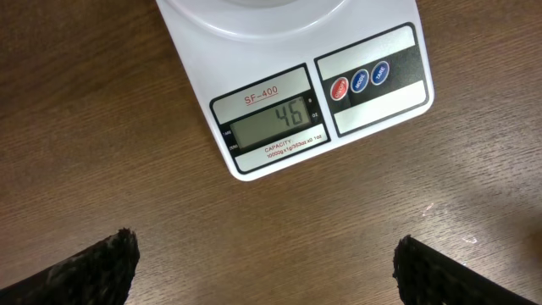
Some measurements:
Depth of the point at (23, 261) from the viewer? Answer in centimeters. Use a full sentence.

The point at (23, 261) is at a depth of 21.6 cm.

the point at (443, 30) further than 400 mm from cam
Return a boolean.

false

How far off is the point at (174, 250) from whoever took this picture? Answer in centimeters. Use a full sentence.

The point at (174, 250) is at a depth of 21.8 cm.

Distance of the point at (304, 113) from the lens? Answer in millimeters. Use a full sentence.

The distance from the camera to the point at (304, 113) is 187 mm.

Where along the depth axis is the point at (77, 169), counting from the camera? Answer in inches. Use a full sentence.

Measured from the camera, the point at (77, 169) is 8.1 in away.

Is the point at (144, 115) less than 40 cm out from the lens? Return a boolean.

true

